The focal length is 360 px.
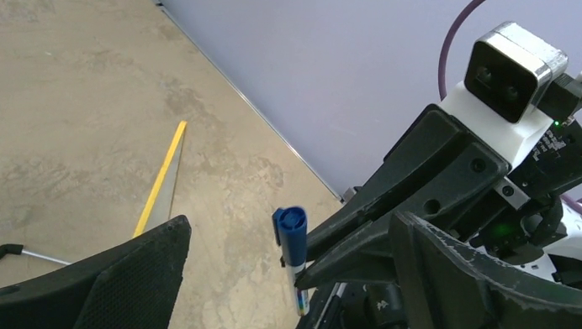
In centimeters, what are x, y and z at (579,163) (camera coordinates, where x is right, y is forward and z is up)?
(19.6, 22.9, 0.1)

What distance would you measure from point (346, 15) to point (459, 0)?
200 mm

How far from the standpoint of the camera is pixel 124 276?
3.29 inches

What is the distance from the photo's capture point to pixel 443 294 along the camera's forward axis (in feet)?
0.254

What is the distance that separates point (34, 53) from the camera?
544mm

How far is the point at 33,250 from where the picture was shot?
1.347 ft

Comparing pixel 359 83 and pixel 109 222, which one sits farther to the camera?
pixel 359 83

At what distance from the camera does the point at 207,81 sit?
74.8 centimetres

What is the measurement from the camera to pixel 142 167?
1.800 feet

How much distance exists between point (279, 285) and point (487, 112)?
462 mm

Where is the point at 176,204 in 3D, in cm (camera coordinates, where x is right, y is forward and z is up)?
(-17.0, 55.0, -5.9)

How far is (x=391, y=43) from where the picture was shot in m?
0.657

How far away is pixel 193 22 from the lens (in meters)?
0.840

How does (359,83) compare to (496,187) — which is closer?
(496,187)

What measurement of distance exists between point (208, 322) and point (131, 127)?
1.025 feet

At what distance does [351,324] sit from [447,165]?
0.466 meters

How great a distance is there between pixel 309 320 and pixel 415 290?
53.3cm

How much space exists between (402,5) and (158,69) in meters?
0.458

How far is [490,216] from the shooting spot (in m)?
0.202

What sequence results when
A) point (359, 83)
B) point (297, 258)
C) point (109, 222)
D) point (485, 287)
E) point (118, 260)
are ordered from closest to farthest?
1. point (485, 287)
2. point (118, 260)
3. point (297, 258)
4. point (109, 222)
5. point (359, 83)

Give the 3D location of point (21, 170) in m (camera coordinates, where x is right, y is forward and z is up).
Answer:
(-0.319, 0.448, -0.007)

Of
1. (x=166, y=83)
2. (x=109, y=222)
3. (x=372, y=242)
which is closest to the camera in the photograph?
(x=372, y=242)

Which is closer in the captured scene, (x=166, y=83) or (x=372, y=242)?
(x=372, y=242)
